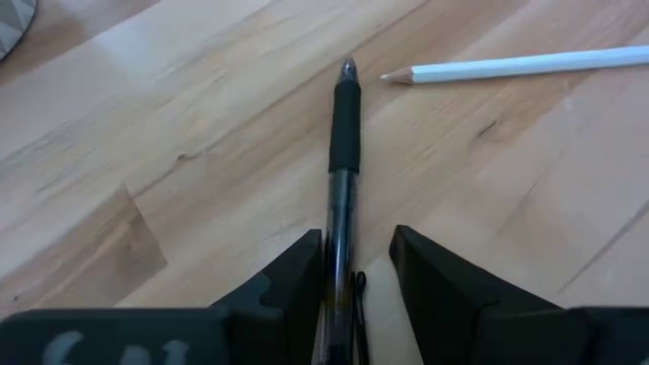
- up or down, gripper frame, gripper line to the black pen at pixel 346,126, how far
Answer in mm.
- 34 millimetres up
- Figure out whether the white pencil lies left or right of the hand.
- right
- Is the white pencil beyond where the jaws end up after a 100 millimetres advance along their pointing direction? True or false?
- false
- How far in front of the end effector tip, along its axis, is the black pen at pixel 346,126? Answer in mm.
- about 27 millimetres
- Should the gripper go up or down in the onboard camera view so it's aimed squarely at the white pencil?
- up
